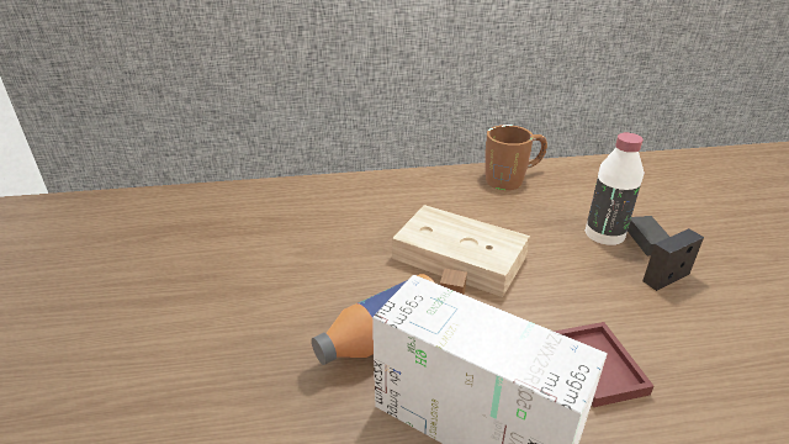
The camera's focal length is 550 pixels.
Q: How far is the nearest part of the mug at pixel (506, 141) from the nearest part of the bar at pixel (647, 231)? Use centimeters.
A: 17.0 cm.
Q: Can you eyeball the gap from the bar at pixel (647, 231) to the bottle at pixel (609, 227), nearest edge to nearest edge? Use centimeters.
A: 0.6 cm.
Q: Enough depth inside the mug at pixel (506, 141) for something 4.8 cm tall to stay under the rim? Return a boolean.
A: True
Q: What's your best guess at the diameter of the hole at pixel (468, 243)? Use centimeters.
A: 2.4 cm.
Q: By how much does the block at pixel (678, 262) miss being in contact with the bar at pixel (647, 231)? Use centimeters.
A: 2.3 cm.
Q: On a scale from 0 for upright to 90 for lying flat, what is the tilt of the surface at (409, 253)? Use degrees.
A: 0°.
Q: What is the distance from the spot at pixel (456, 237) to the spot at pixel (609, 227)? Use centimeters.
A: 21.1 cm.
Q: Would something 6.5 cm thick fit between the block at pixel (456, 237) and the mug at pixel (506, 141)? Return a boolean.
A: True
